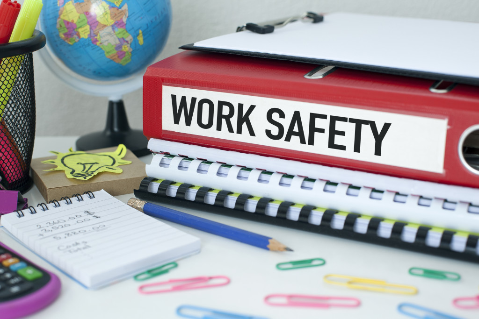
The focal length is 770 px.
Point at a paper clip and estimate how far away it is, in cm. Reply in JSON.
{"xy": [310, 301], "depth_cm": 41.6}
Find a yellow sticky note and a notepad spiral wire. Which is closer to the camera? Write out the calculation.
Yellow sticky note: pixel (88, 163), depth ≈ 57.8 cm
Notepad spiral wire: pixel (55, 203), depth ≈ 51.0 cm
Compare the depths: 51.0 < 57.8
Closer to the camera: notepad spiral wire
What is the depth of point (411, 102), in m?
0.453
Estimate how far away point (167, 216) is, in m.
0.499
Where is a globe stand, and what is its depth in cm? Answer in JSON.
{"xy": [115, 133], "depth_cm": 68.0}
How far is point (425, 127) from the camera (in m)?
0.452
